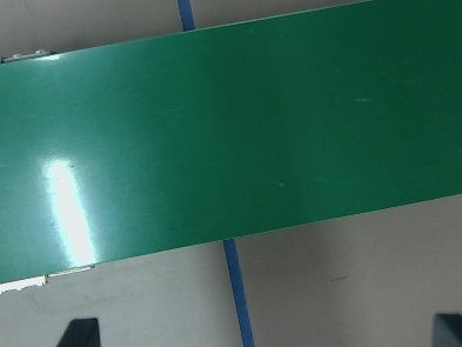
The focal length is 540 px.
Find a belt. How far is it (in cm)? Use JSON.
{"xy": [252, 160], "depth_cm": 38.7}
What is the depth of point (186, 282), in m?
0.462
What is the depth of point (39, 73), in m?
0.372
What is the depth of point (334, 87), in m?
0.387
